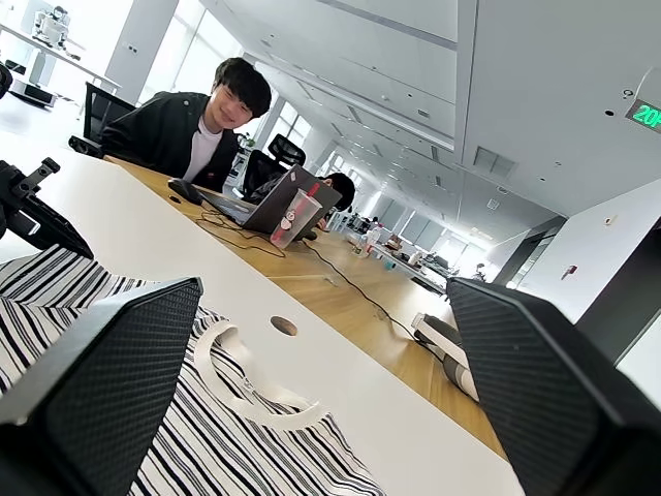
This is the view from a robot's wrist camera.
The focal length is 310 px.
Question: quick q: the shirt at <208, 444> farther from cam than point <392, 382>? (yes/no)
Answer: no

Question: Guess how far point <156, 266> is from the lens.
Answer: 0.444 m

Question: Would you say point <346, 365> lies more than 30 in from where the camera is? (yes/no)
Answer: no

